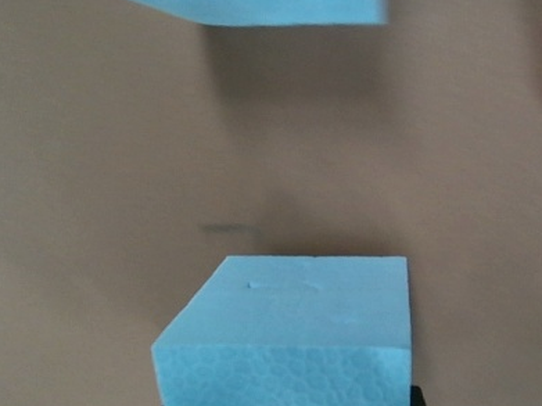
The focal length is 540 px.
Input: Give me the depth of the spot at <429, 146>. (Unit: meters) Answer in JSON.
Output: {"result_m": 0.169}
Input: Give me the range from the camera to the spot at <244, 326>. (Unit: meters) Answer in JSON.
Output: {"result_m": 0.132}
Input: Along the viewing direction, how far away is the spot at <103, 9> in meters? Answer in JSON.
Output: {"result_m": 0.187}
